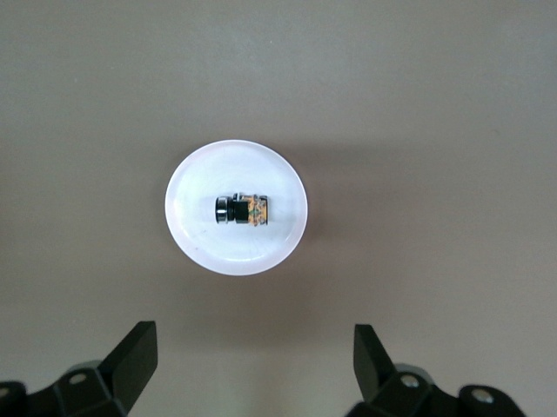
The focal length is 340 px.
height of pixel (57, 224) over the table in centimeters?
0.0cm.
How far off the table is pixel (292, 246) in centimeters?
1.7cm.
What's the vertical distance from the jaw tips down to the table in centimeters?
29.9cm.
